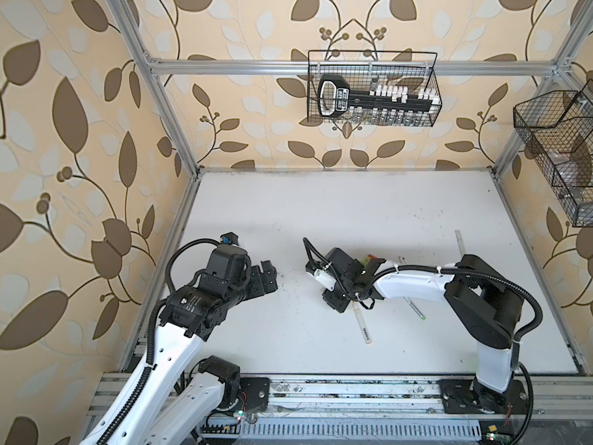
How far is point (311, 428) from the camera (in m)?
0.714
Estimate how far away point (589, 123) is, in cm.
79.6
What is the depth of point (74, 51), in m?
0.710
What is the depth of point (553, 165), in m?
0.716
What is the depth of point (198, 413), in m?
0.583
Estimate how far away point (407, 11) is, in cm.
84.5
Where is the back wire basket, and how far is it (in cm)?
(398, 88), 83.1 cm
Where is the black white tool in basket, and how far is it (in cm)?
(335, 98), 86.5 cm
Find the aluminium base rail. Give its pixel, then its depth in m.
(286, 395), 0.762 m
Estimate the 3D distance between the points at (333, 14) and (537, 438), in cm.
111.0
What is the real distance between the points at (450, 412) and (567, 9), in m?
1.045
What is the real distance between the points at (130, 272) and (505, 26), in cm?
123.3
